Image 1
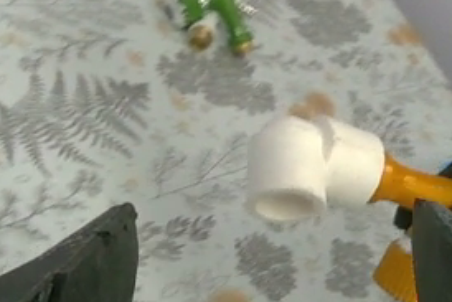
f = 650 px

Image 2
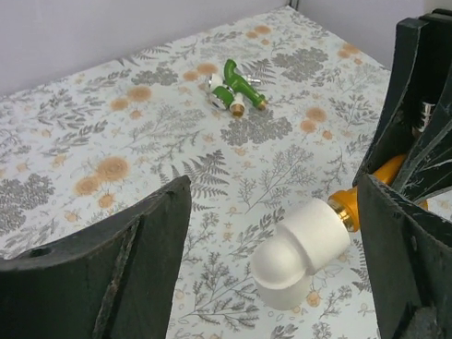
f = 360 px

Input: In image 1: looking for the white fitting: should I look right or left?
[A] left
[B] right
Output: [B]
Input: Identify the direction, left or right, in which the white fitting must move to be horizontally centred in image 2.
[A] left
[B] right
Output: [A]
